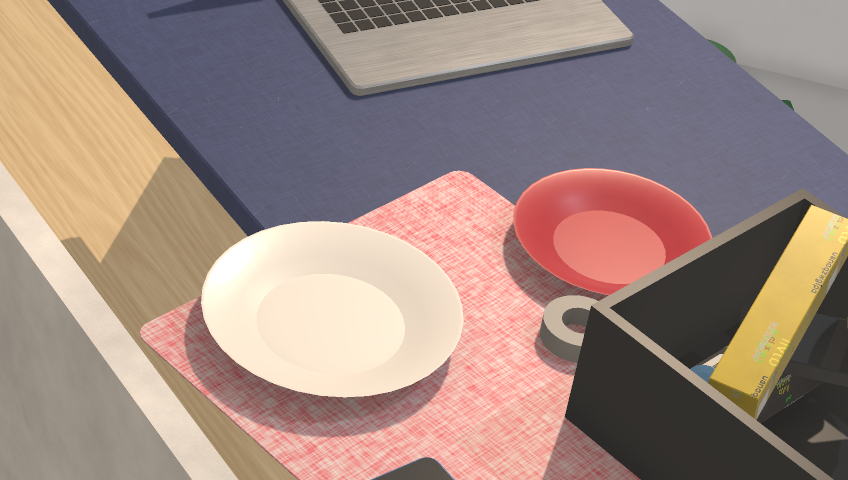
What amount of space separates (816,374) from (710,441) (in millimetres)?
145

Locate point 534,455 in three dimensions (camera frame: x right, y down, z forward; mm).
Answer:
(86, 168, 1508)

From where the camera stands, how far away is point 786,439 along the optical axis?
155.3 cm

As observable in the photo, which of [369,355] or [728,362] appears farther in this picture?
[369,355]

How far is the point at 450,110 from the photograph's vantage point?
1855 mm

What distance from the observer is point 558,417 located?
1.545m

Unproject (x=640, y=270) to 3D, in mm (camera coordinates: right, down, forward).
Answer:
(190, 27, 1694)

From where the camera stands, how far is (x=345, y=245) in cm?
165.3

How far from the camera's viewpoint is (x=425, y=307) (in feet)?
5.281

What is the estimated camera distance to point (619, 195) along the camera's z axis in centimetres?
176.1

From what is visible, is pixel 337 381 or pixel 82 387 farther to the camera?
pixel 337 381

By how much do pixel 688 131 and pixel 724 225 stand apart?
0.470 ft

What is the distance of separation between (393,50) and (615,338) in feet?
1.767

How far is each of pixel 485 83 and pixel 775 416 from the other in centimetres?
49.5

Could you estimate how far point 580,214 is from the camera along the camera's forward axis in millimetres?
1745

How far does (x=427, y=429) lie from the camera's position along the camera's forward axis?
151.6 cm

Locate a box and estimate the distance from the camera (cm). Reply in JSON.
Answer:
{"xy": [782, 311], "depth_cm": 147.4}

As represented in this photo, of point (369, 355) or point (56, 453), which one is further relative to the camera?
point (369, 355)
